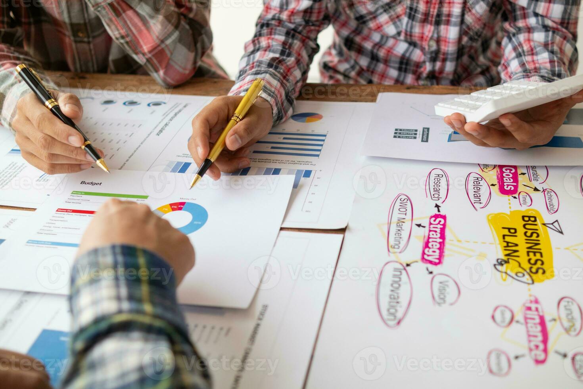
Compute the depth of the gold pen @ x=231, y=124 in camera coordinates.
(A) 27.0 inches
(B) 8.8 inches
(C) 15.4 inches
A
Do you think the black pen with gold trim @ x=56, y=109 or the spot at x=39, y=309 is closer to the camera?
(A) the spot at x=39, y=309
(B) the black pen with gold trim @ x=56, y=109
A
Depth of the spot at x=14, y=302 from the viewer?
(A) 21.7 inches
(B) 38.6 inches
A
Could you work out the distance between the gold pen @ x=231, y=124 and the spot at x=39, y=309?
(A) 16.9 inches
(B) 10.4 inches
B
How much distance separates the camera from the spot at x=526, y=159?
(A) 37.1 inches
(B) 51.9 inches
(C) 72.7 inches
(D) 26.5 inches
D
